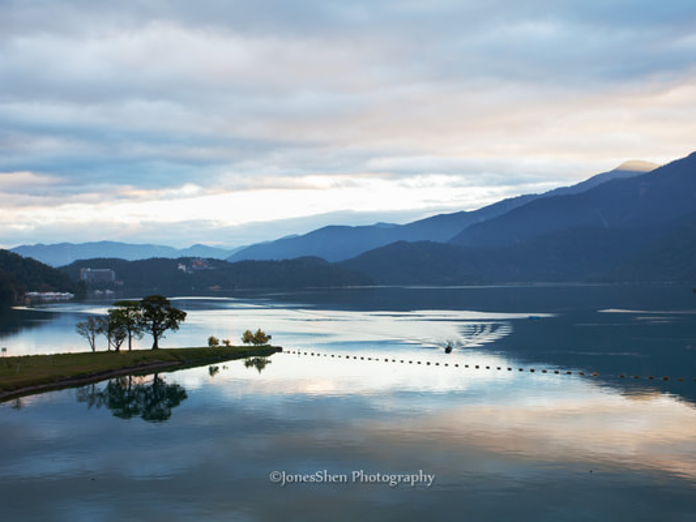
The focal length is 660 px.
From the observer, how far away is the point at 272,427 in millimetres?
69941

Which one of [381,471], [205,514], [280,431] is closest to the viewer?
[205,514]

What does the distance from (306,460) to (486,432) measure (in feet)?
66.8

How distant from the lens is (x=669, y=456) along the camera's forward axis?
58.9 meters

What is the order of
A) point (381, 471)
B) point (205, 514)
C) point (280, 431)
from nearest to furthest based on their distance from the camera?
1. point (205, 514)
2. point (381, 471)
3. point (280, 431)

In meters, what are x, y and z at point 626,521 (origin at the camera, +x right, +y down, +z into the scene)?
(18.64, 17.47, 44.23)

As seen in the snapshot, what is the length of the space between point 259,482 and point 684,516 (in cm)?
3070

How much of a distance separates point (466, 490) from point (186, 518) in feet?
67.3

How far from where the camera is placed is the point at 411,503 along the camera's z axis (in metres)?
47.3

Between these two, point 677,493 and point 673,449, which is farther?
point 673,449

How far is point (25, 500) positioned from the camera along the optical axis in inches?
1864

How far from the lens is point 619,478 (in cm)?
5274

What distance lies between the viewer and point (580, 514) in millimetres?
45196

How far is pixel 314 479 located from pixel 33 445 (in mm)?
28170

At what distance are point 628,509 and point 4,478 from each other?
4680 centimetres

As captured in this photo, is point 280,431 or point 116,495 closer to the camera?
point 116,495

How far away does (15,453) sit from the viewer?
58.8m

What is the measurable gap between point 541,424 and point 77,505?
153 feet

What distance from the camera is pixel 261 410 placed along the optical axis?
79400 mm

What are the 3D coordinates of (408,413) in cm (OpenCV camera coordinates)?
(706, 1790, 7774)

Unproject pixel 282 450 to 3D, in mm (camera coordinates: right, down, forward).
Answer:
(-5959, 17380, 60579)

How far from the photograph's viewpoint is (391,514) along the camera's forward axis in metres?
45.1
